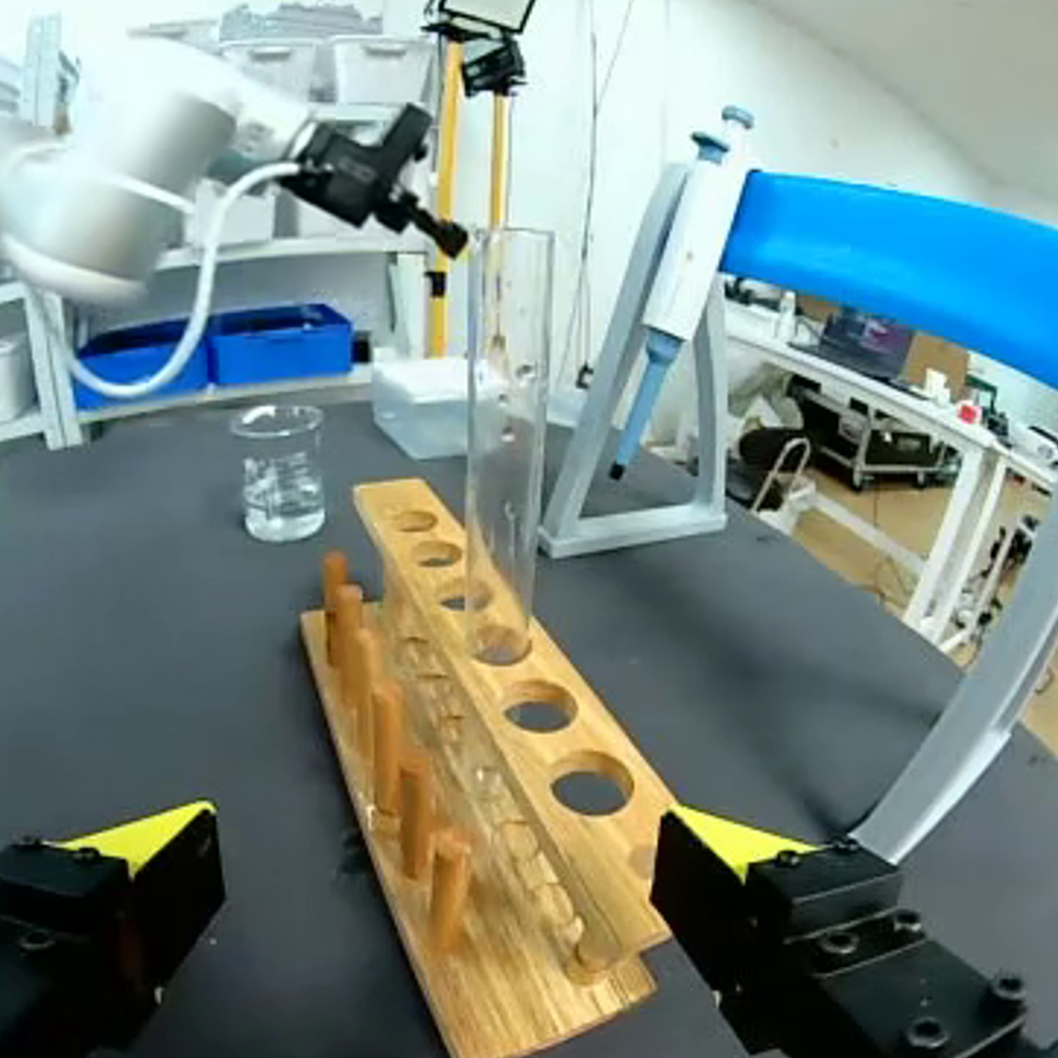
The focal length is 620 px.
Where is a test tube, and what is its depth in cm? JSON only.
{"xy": [510, 258], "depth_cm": 12.9}
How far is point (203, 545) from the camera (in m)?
0.42
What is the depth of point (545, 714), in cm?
28.9
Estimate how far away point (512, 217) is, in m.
2.14
